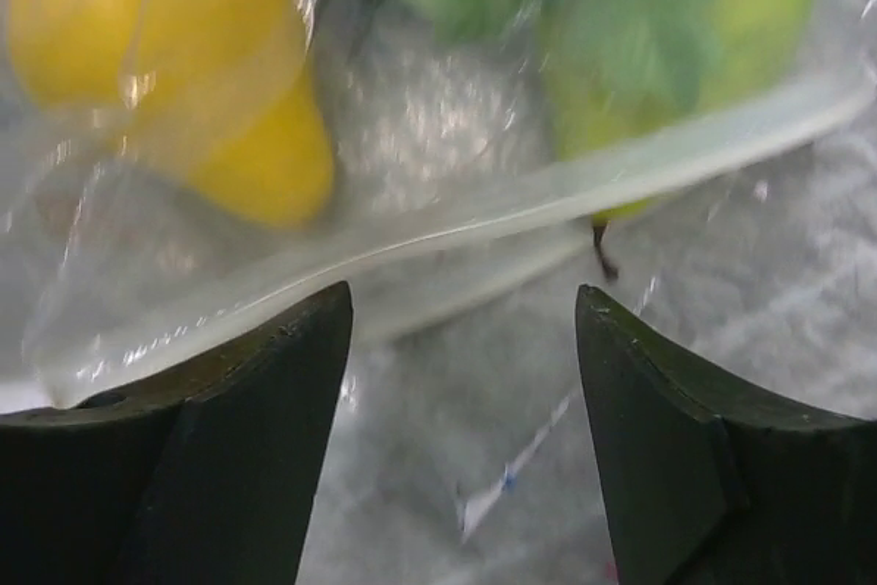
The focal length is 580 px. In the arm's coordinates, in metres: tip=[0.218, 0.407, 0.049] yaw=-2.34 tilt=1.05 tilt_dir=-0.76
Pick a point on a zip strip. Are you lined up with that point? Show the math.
Zip strip: at (485, 232)
Going straight down, the gripper lands at: (467, 307)
Gap right in the picture ≈ 0.005 m
Gap up in the picture ≈ 0.023 m
Picture right, in the arm's axes = (cos(yaw), sin(yaw)) = (cos(-2.34), sin(-2.34)) = (-0.696, -0.718)
Picture up, in the arm's axes = (-sin(yaw), cos(yaw)) = (0.718, -0.696)
Move = gap right · picture right + gap up · picture up = 0.005 · (-0.696, -0.718) + 0.023 · (0.718, -0.696) = (0.013, -0.020) m
Target = tip + move = (0.218, 0.407) + (0.013, -0.020) = (0.231, 0.387) m
Length of the move = √(0.013² + (-0.020)²) = 0.024 m
Lined up (within 0.02 m)? 0.024 ≥ 0.02, so no
